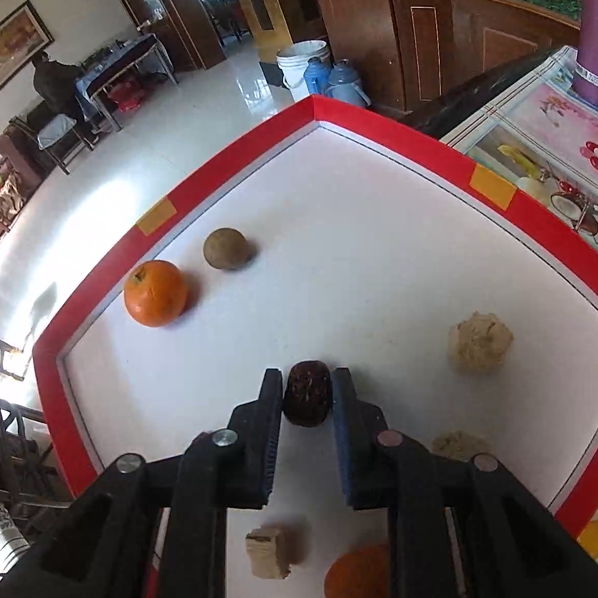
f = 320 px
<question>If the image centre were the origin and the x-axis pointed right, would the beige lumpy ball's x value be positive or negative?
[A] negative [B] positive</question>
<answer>B</answer>
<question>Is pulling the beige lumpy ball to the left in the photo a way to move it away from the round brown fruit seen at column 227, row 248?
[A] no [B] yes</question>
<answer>A</answer>
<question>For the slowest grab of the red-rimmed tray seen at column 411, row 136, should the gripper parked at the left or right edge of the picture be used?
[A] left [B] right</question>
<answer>A</answer>
